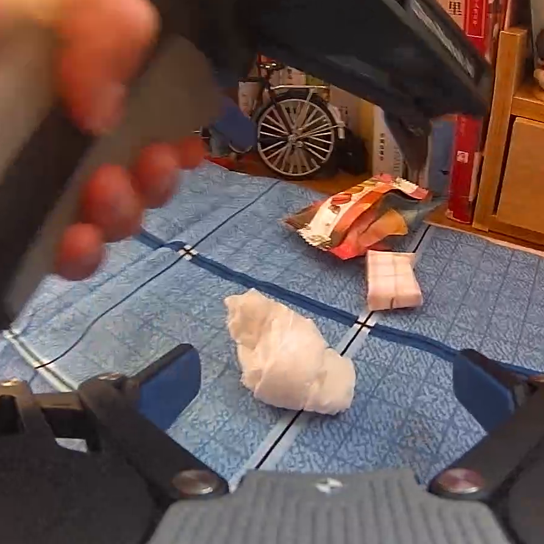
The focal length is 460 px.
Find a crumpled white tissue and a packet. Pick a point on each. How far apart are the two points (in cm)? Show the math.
Crumpled white tissue: pixel (289, 352), depth ≈ 16.6 cm
Packet: pixel (393, 280), depth ≈ 22.5 cm
Offset in the image plane ≈ 5.1 cm
Depth offset = 22.5 - 16.6 = 5.9 cm
Distance = √(offset in the image plane² + depth offset²) = √(5.1² + 5.9²) = 7.8 cm
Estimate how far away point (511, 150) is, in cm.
26.1
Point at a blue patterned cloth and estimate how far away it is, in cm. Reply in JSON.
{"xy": [518, 316], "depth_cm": 21.6}
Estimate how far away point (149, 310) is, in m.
0.21
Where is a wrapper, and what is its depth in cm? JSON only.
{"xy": [360, 215], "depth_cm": 25.2}
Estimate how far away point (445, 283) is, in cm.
23.9
